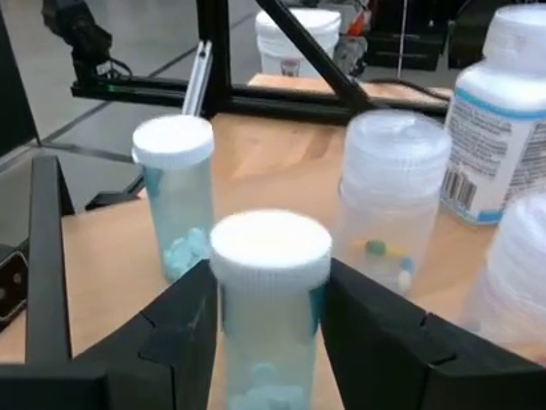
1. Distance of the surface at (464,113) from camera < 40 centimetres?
Yes.
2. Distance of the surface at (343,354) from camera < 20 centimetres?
Yes.
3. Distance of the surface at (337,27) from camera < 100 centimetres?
No.
